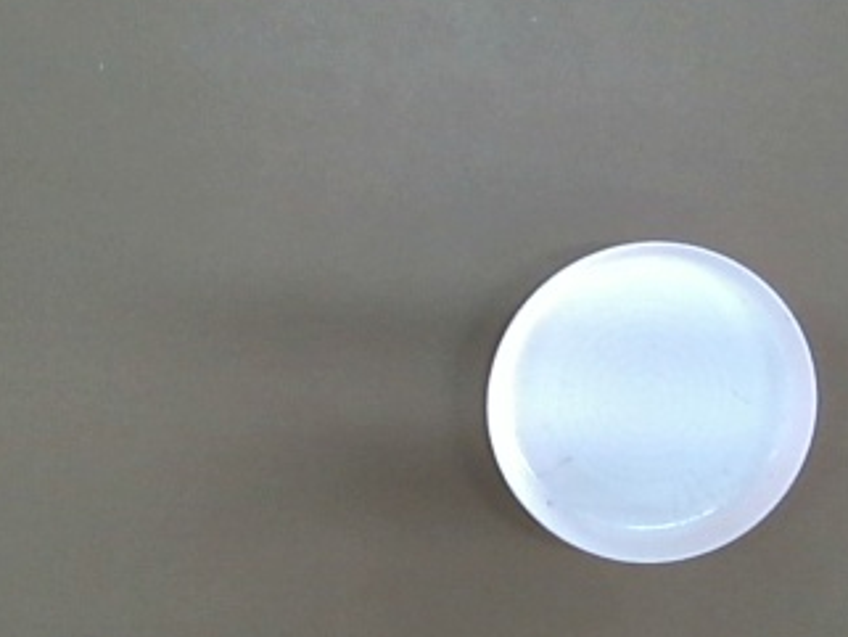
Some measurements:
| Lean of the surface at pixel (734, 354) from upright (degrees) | 87 |
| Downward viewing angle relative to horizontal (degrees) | 81 |
